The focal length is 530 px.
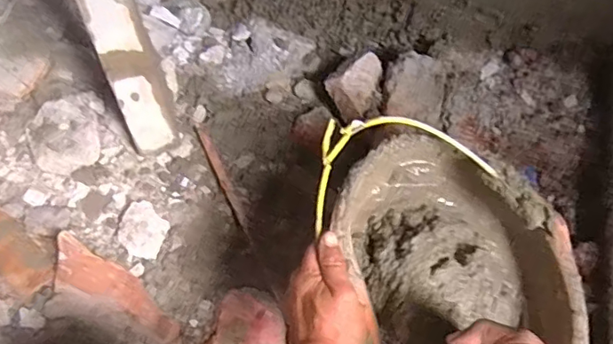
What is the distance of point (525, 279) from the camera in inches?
22.17

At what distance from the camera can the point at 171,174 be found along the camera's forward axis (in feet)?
2.418

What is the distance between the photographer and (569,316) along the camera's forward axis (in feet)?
1.643

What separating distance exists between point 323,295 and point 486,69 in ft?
1.479

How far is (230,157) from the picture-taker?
747 mm

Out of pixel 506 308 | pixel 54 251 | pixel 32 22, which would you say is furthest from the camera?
pixel 32 22

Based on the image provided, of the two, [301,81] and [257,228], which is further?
[301,81]

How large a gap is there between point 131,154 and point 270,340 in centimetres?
31.2

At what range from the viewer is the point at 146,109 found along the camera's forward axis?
658 mm

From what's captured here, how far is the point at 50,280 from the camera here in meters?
0.651

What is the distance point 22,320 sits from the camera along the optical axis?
0.627 m

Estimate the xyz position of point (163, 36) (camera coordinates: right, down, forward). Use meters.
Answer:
(-0.212, -0.200, 0.790)

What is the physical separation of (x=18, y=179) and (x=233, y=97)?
0.306m

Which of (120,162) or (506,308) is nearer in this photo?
(506,308)

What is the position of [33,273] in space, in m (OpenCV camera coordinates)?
(-0.330, 0.123, 0.645)

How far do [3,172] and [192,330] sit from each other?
1.049 feet

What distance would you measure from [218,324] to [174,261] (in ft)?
0.323

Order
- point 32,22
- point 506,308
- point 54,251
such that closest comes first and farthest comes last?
point 506,308, point 54,251, point 32,22

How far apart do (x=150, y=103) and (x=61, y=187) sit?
0.568 feet

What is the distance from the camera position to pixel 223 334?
0.656 metres

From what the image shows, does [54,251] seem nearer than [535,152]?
Yes

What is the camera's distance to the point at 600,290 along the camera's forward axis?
0.657 m

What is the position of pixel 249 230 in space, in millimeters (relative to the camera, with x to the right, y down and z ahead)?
(-76, 77, 711)
